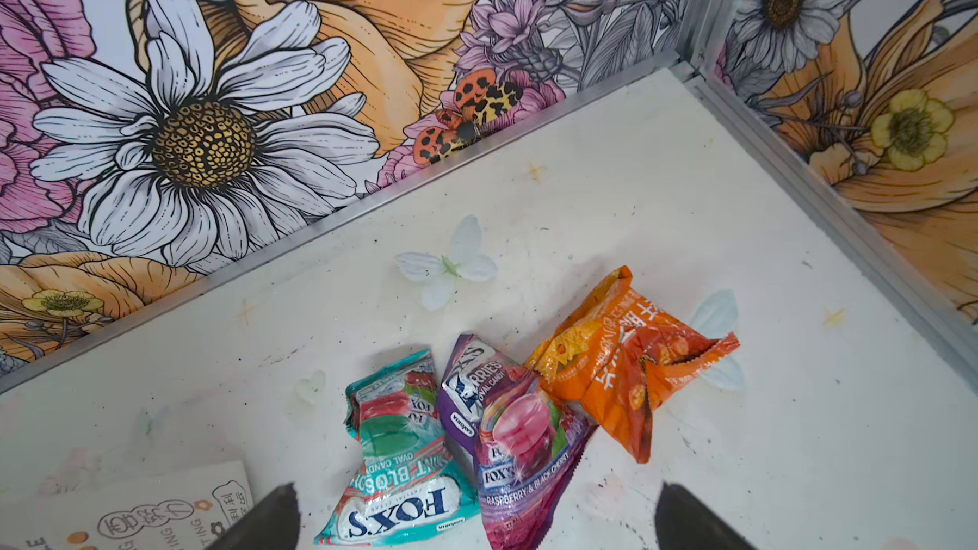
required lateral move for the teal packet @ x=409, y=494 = left
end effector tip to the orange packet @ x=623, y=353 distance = 20.4 centimeters
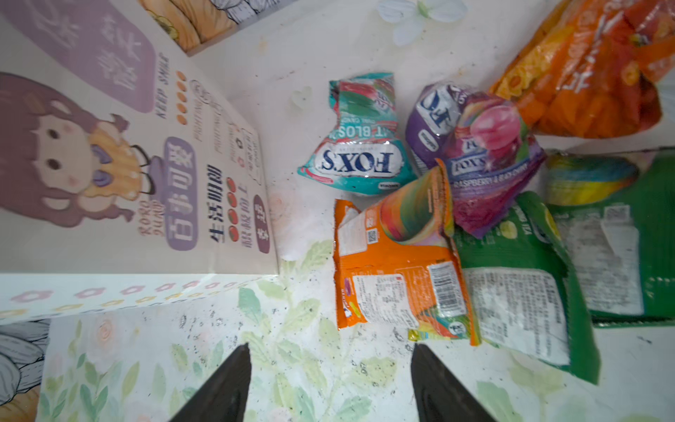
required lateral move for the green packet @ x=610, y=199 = right
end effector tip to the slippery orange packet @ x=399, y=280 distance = 11.1 centimeters
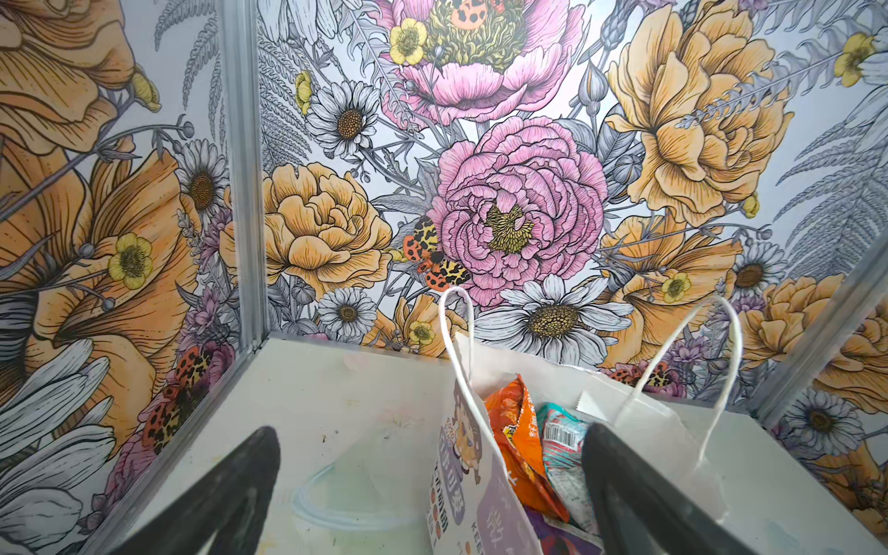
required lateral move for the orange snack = right
